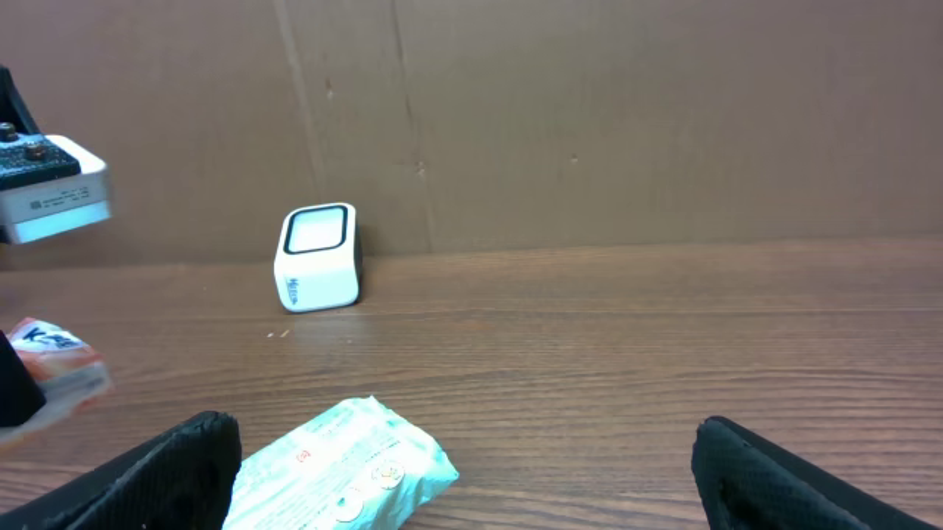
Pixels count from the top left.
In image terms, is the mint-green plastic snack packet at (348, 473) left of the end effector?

yes

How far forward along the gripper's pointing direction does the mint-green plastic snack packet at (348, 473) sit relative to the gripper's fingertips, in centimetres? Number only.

6.5

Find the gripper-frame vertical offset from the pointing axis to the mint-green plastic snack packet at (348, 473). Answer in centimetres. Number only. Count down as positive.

8.3

